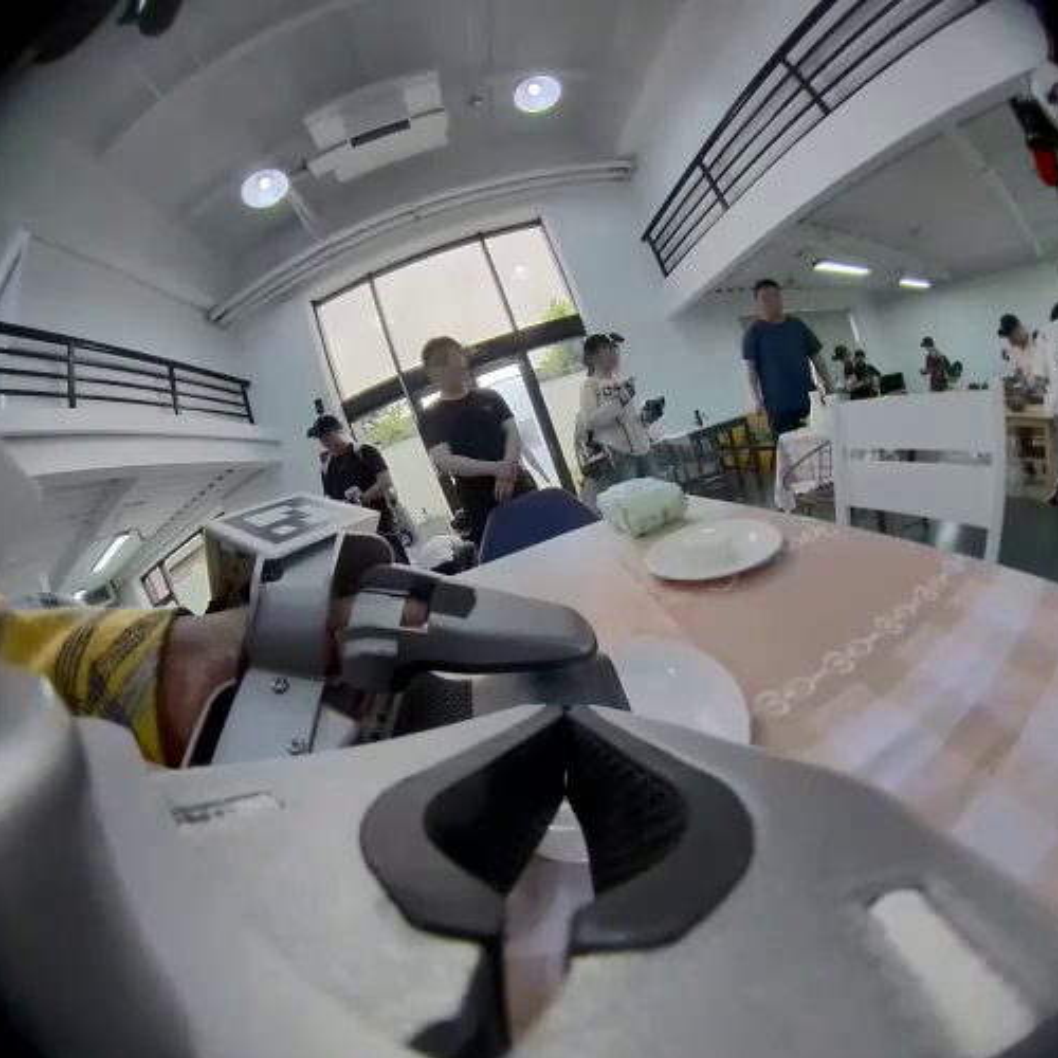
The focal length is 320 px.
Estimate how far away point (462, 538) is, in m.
3.323
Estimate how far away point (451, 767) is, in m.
0.065
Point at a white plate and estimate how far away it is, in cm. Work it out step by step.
Location: (720, 546)
Endpoints: (645, 559), (781, 540)
Apparent span = √((781 − 645)² + (559 − 540)²) = 137 px
Physical span ≈ 14.5 cm
Distance = focal length × physical span ÷ apparent span = 320 × 14.5 ÷ 137 = 33.9 cm
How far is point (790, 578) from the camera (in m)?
0.239
